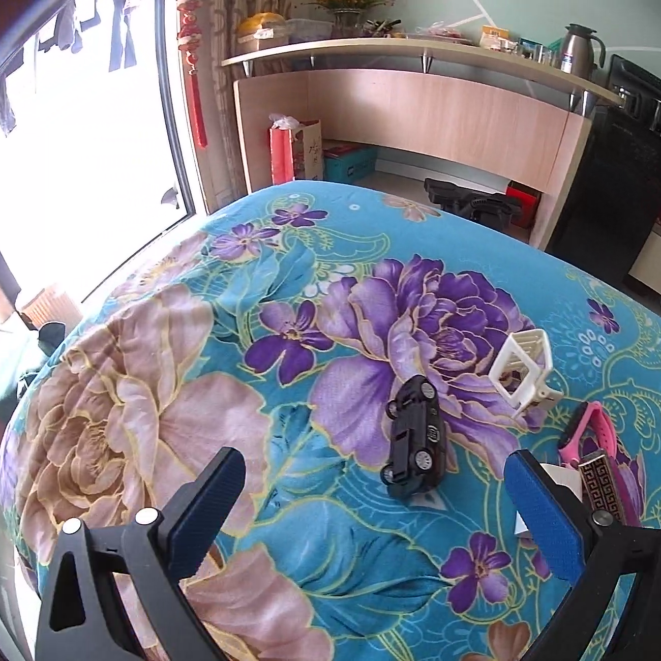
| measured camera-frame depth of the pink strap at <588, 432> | 19.4 cm |
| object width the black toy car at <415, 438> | 3.2 cm |
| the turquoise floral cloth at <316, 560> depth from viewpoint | 13.9 cm |
